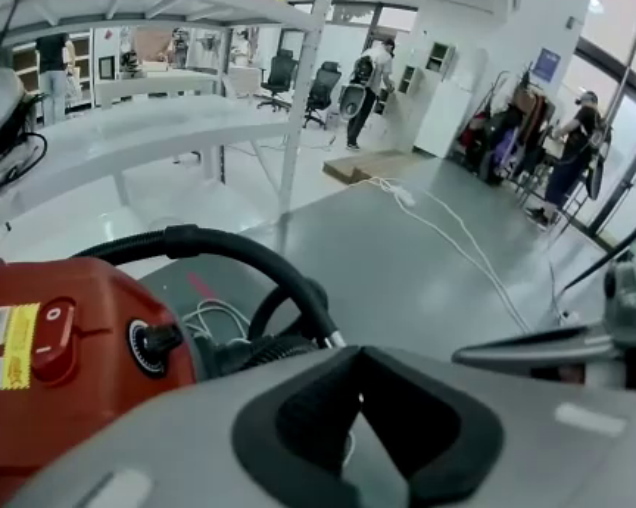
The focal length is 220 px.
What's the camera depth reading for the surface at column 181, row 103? 0.72 m
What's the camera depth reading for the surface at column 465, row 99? 2.13 m
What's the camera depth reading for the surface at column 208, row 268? 0.66 m
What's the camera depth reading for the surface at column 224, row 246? 0.29 m
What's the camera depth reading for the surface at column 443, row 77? 2.23 m
